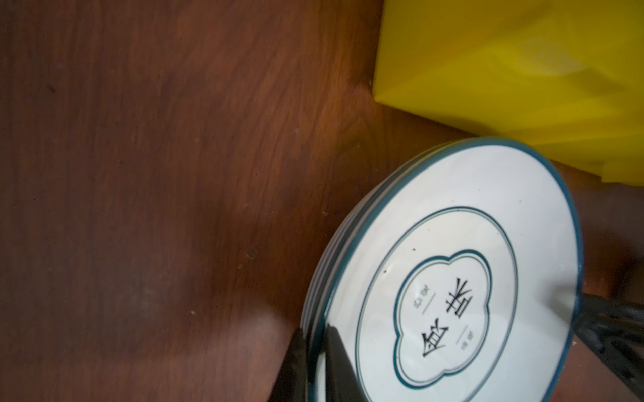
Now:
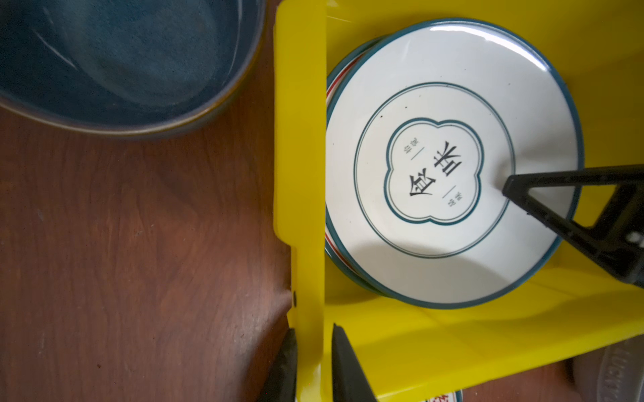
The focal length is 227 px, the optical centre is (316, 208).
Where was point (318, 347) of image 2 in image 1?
moved
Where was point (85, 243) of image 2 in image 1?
out of view
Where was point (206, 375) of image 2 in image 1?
[236, 173]
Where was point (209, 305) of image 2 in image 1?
[258, 58]
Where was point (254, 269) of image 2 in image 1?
[331, 32]
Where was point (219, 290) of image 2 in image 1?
[277, 40]
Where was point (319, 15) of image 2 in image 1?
out of view
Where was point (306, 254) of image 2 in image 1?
out of view
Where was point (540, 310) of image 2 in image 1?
out of view
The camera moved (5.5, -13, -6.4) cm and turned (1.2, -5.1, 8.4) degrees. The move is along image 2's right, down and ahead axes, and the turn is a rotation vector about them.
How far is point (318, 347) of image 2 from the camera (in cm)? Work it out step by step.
Same point in image 1: it moved, so can't triangulate
Depth ≈ 9.5 cm
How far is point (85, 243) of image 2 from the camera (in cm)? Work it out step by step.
Same point in image 1: out of view, so can't triangulate
Depth ≈ 15.0 cm
